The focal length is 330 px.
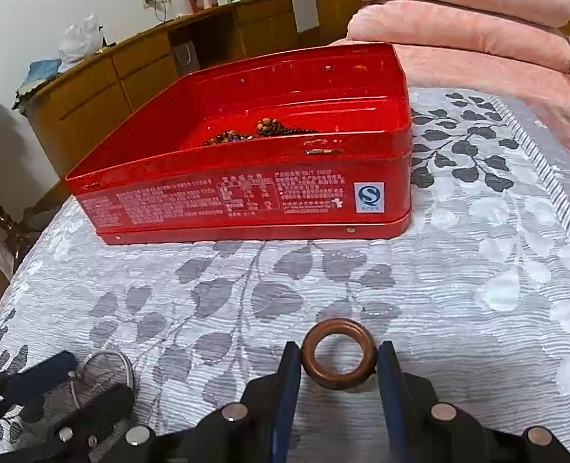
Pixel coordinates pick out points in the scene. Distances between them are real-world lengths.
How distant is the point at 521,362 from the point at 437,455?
0.088m

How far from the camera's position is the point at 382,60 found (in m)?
0.299

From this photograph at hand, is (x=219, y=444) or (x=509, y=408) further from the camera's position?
(x=509, y=408)

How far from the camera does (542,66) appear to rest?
0.559 metres

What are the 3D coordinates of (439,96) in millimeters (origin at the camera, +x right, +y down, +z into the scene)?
(167, -159, 316)

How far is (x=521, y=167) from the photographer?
0.201 m

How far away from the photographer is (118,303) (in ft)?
0.637

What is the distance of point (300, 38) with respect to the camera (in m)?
3.109

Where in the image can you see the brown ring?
(339, 360)

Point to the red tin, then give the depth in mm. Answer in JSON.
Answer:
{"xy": [243, 199], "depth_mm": 182}

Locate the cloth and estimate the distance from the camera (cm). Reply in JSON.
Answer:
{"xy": [496, 265], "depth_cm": 14.6}

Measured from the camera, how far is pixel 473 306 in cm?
13.3

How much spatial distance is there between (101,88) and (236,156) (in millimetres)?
1595

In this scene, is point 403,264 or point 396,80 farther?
point 396,80

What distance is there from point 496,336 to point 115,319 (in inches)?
8.58

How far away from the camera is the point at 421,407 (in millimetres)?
69

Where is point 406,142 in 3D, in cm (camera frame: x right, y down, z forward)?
(5.5, -4.3, 14.1)

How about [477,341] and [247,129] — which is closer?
[477,341]

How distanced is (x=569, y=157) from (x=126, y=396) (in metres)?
0.372

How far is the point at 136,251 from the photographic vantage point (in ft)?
0.755
